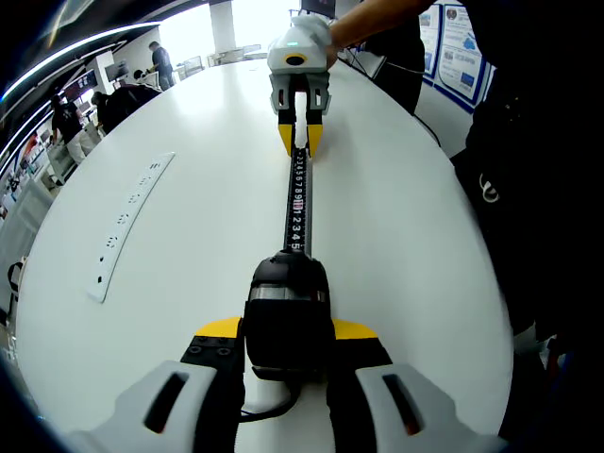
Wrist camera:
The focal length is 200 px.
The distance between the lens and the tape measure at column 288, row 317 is 8.3 cm.
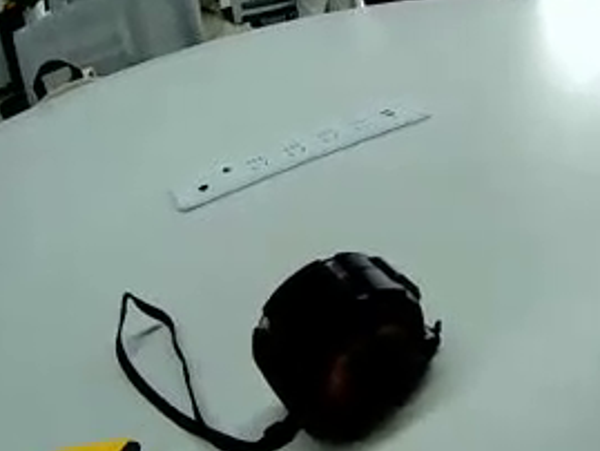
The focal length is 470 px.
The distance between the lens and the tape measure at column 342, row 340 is 20.0 cm.
